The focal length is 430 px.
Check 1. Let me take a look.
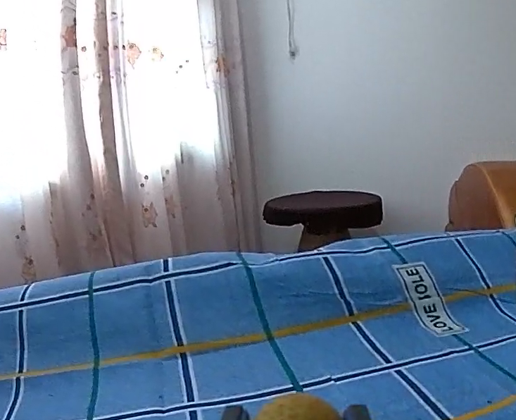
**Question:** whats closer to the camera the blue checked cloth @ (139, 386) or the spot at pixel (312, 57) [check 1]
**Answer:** the blue checked cloth @ (139, 386)

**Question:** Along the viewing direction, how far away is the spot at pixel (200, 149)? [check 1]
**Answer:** roughly 7.1 feet

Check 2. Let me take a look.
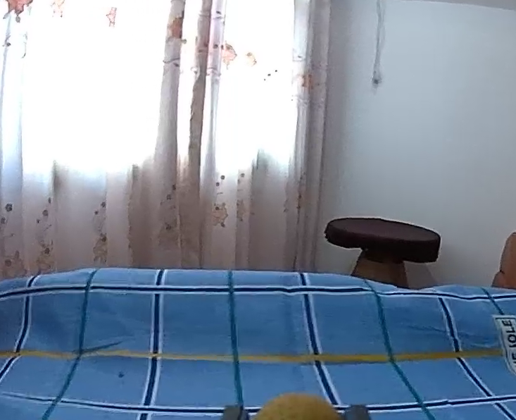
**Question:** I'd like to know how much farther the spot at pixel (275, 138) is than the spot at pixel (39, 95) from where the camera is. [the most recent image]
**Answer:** roughly 3.9 feet

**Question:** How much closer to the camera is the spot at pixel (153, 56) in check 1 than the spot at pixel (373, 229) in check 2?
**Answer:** 1.3 feet

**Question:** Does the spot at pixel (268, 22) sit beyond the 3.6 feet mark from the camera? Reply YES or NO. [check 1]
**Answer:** YES

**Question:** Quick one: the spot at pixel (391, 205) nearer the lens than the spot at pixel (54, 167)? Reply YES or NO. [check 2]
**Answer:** NO

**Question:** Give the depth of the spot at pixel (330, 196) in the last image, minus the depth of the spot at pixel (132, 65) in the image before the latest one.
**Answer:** 3.4 feet

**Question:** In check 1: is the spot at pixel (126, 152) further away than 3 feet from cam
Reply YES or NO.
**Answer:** YES

